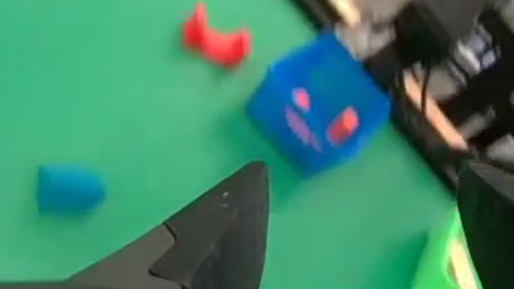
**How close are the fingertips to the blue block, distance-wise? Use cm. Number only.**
23

